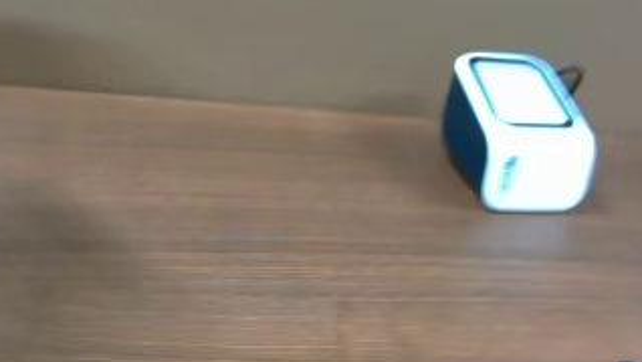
is the white barcode scanner thinner than 280 mm across
Answer: Yes.
Estimate the distance from the camera to the white barcode scanner. Answer in mm.
Answer: About 486 mm.
